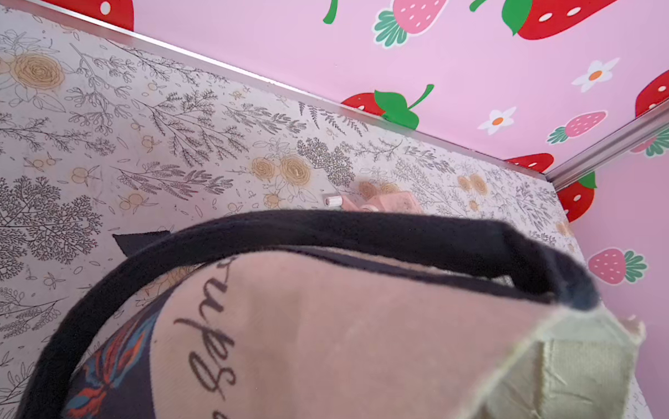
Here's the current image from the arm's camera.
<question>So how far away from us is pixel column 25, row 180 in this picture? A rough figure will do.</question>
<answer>The depth is 11 in.</answer>
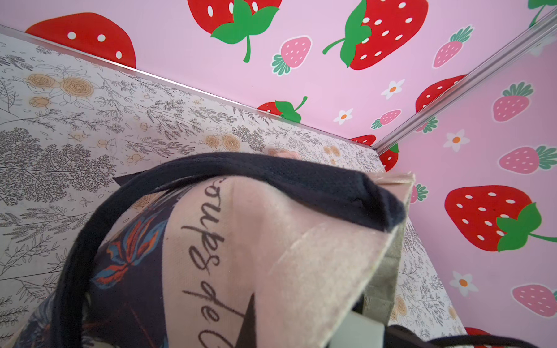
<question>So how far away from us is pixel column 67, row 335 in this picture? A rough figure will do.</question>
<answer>The depth is 4 in.</answer>
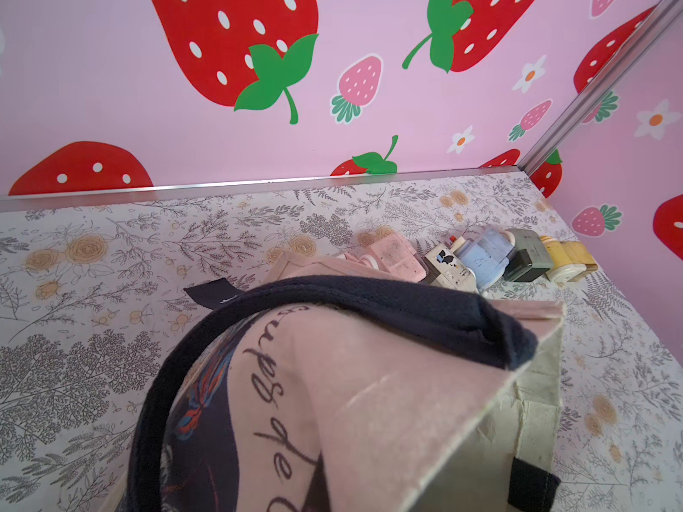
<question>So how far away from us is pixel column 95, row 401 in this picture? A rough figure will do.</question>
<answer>The depth is 11 in.</answer>
